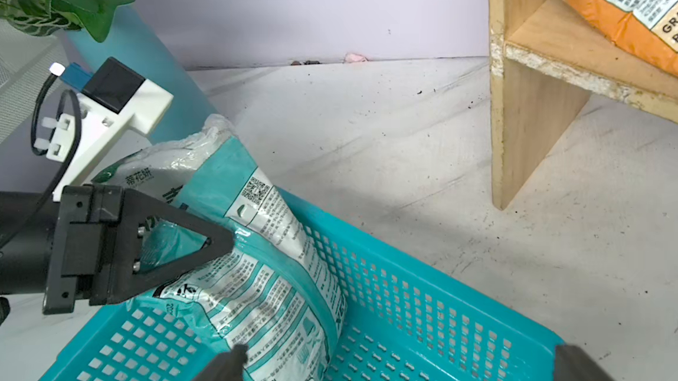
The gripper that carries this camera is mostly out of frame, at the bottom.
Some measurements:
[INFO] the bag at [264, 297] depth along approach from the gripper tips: 15 centimeters
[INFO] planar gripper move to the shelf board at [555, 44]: 11 centimeters to the right and 2 centimeters up
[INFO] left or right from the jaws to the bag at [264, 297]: left
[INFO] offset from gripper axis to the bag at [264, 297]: 9 centimeters to the left and 13 centimeters down
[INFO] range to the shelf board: 27 centimeters
